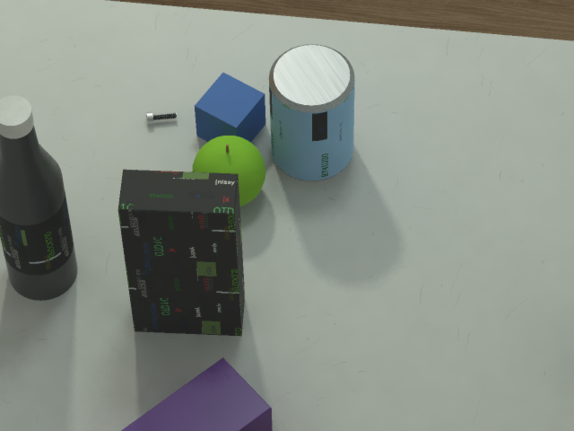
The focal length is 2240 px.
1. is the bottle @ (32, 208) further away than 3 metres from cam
no
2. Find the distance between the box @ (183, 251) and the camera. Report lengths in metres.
roughly 1.80 metres
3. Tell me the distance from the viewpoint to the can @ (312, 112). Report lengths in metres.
roughly 1.91 metres
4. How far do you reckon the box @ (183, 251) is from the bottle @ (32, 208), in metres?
roughly 0.13 metres
